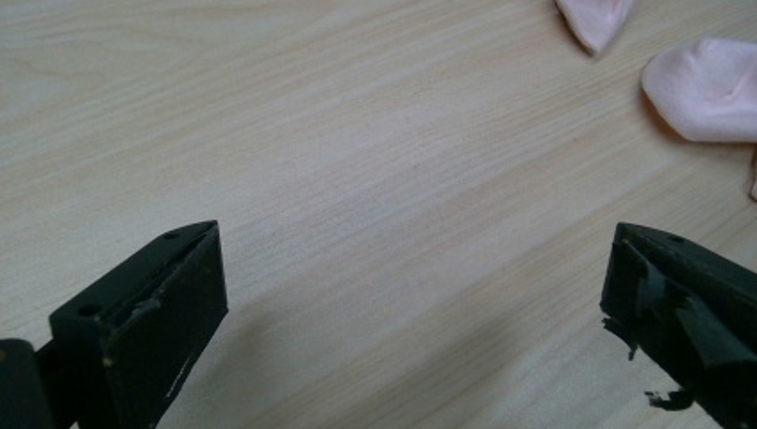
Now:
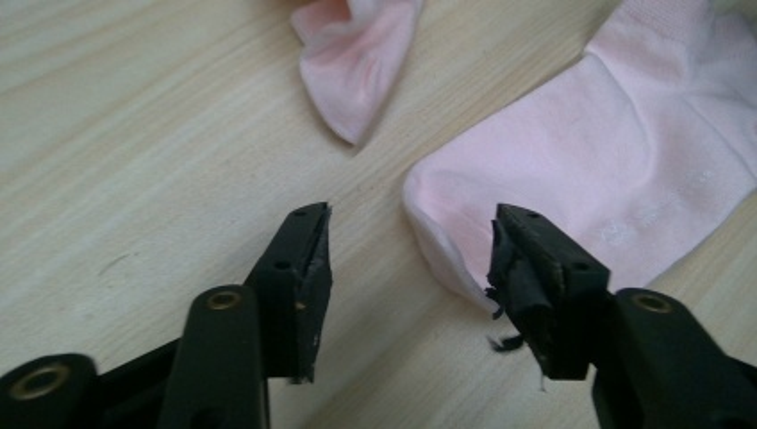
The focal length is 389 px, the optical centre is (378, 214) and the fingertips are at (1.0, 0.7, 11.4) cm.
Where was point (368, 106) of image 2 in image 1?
[614, 25]
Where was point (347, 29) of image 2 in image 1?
out of view
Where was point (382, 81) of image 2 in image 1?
[625, 10]
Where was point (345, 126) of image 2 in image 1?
[594, 37]
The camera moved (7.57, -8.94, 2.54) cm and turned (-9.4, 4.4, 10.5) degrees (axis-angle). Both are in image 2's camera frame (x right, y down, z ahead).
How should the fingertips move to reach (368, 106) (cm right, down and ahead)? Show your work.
In image 1: (614, 25)
Lens distortion: small
Corrected for the turn = (614, 25) rotated by (9.4, -4.4, -10.5) degrees = (552, -93)
Disparity in y = -93 - 106 = -199 px
Pixels from centre = -93 - 214 = -307 px
Depth = (focal length * move down - pixels from centre * move ahead) / disparity = (389 * (-8.94) - (-307) * 2.54) / (-199) = (-3477.66 - (-779.78)) / (-199) = -2697.88 / (-199) = 13.6 cm
Right of the camera = (x - centre x) * depth / focal length = (368 - 378) * 13.6 / 389 = -0.3 cm
Down from the camera = (y - centre y) * depth / focal length = (106 - 214) * 13.6 / 389 = -3.8 cm
From the fingertips = (right, down, depth) - fingertips = (-0.3, -3.8, 13.6) - (1.0, 0.7, 11.4) = (-1.3, -4.5, 2.2) cm
Between the fingers? no
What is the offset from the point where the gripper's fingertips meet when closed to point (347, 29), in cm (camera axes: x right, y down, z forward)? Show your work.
In image 1: out of view, so can't triangulate
Depth ≈ 13.5 cm
Right of the camera = (x - centre x) * depth / focal length = (347 - 378) * 13.5 / 389 = -1.1 cm
Down from the camera = (y - centre y) * depth / focal length = (29 - 214) * 13.5 / 389 = -6.4 cm
From the fingertips = (right, down, depth) - fingertips = (-1.1, -6.4, 13.5) - (1.0, 0.7, 11.4) = (-2.1, -7.1, 2.1) cm
Between the fingers? no
